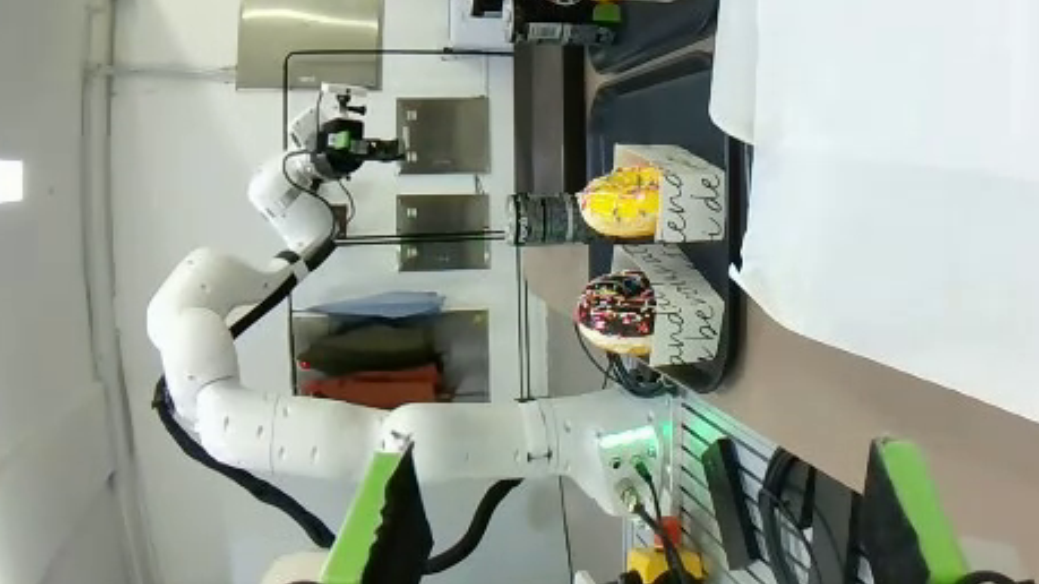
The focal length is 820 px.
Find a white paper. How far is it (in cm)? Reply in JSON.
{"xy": [936, 7], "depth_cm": 34.1}
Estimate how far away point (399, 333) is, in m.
3.813
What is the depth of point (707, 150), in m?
0.610
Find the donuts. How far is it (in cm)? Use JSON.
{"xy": [630, 204], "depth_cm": 55.5}
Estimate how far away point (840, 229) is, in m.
0.419
